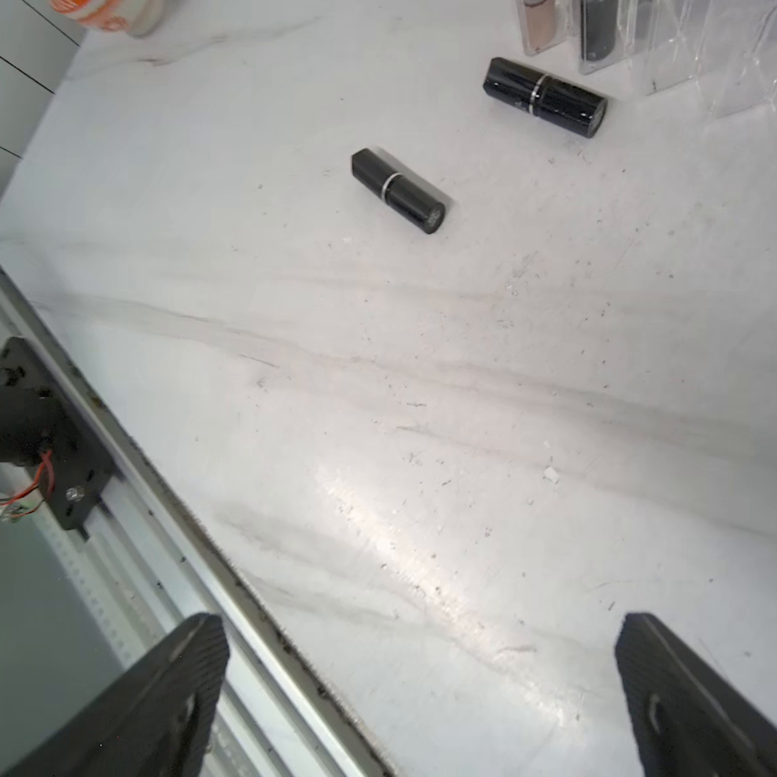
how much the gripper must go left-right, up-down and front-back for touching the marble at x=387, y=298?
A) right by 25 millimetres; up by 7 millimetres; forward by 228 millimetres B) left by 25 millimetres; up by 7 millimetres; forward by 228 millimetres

B

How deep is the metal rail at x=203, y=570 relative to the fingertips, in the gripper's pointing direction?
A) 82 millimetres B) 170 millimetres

B

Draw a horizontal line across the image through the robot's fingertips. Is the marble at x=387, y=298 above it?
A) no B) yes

B

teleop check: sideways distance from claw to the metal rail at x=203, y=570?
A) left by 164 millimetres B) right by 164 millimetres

A

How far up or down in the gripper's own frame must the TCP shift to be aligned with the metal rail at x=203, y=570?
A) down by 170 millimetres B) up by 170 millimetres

A

